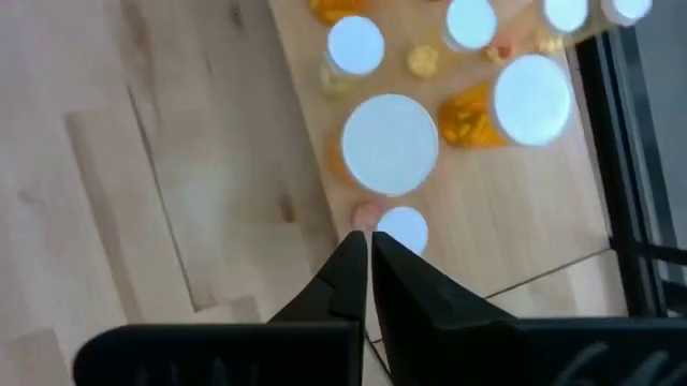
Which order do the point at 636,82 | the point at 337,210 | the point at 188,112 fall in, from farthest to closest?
the point at 636,82, the point at 188,112, the point at 337,210

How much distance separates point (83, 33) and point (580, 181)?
365 millimetres

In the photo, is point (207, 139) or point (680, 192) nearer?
point (207, 139)

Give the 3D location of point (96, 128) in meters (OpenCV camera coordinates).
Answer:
(-0.168, -0.044, 0.231)

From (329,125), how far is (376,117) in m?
0.068

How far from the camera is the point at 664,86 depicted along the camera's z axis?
325 mm

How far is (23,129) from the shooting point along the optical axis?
223 millimetres

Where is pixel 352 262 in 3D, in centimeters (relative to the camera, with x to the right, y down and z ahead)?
(0.2, 1.6, 8.1)

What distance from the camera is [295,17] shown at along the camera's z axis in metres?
0.210

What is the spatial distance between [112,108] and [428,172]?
0.216 m

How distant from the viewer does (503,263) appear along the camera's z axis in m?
0.244

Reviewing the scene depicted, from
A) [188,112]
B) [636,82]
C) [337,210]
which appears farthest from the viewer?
[636,82]

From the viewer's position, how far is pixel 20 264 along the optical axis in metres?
0.225

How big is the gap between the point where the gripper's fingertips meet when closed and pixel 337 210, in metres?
0.111

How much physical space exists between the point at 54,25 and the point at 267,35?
0.138 m

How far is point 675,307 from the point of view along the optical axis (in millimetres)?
307

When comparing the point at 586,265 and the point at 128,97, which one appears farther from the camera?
the point at 586,265

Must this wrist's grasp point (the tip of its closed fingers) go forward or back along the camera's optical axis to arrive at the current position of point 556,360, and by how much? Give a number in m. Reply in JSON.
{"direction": "back", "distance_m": 0.076}

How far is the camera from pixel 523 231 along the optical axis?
24.6 cm

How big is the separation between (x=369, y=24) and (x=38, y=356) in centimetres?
29.5

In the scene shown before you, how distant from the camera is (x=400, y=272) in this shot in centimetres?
7.5

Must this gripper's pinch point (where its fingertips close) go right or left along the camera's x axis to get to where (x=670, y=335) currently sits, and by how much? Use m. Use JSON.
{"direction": "right", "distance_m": 0.021}

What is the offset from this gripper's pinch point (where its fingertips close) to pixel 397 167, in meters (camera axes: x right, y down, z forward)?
(0.013, -0.030, 0.045)

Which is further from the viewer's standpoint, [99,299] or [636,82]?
[636,82]

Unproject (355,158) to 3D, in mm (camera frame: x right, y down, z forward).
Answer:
(5, -15, 151)

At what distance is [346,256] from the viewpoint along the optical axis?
8.4 centimetres

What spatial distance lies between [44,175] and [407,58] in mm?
252
